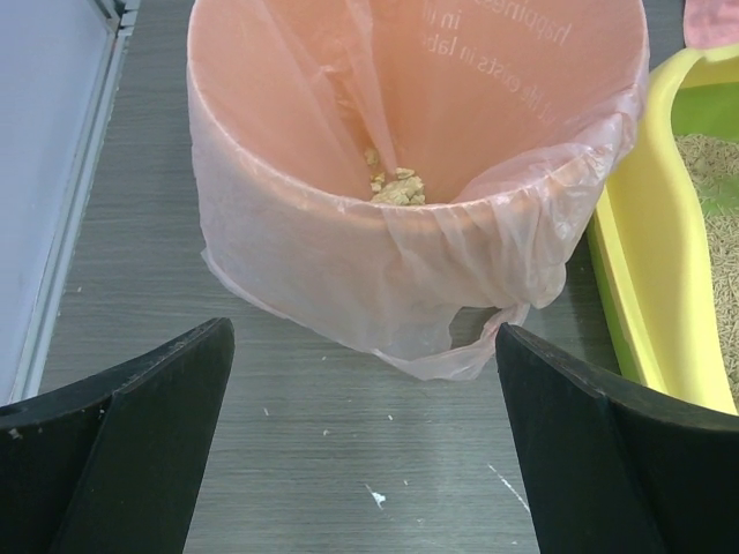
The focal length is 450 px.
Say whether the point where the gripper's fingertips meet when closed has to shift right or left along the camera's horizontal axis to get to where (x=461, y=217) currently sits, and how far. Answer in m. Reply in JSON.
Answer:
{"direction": "right", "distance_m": 0.040}

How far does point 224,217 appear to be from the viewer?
245 millimetres

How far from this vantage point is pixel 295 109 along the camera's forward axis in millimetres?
310

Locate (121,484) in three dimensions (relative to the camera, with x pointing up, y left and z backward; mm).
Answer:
(-38, 46, -83)

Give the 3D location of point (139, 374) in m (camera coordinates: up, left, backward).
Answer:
(-0.020, 0.049, -0.094)

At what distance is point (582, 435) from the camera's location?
3.53 inches

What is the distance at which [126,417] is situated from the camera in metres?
0.084

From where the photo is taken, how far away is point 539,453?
0.366 feet

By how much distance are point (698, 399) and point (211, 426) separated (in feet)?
0.987

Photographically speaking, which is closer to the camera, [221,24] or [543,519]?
[543,519]

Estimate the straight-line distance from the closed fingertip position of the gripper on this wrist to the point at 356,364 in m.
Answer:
0.266

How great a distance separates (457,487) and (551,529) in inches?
11.43

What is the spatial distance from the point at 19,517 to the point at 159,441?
0.035 metres

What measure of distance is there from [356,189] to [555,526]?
35.1cm

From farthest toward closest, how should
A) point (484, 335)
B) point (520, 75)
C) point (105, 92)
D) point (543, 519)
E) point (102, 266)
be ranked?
point (105, 92)
point (102, 266)
point (484, 335)
point (520, 75)
point (543, 519)

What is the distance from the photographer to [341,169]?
385mm

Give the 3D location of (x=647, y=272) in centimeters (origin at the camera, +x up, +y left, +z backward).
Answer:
(0.4, -19.8, -32.0)

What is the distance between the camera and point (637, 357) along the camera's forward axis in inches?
12.40

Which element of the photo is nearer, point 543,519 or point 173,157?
point 543,519

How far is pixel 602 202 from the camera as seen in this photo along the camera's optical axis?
364 millimetres

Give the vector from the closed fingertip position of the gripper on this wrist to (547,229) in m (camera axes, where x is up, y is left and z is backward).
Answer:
(0.039, -0.080, -0.047)

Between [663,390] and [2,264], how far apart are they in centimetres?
59.5

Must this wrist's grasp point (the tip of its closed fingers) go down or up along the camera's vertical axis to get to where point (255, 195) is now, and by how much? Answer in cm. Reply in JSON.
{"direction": "up", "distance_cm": 5.5}

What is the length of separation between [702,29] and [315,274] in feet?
1.871

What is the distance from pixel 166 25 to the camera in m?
0.568

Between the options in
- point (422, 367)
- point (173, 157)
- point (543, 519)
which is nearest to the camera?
point (543, 519)

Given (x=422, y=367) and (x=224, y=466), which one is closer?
(x=422, y=367)
